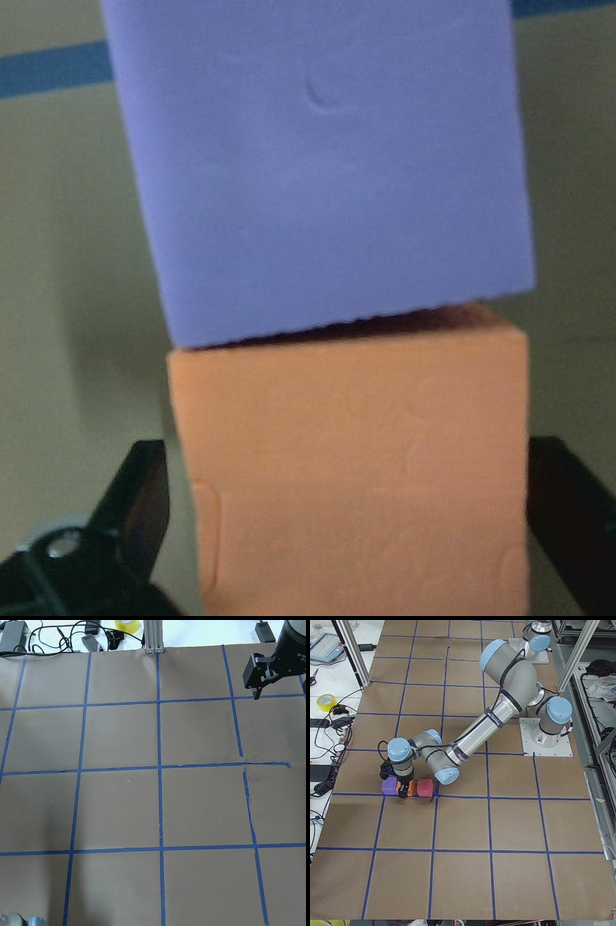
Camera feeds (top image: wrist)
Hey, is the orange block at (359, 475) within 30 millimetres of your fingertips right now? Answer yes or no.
no
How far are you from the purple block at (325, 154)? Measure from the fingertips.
0.093 metres from the fingertips.
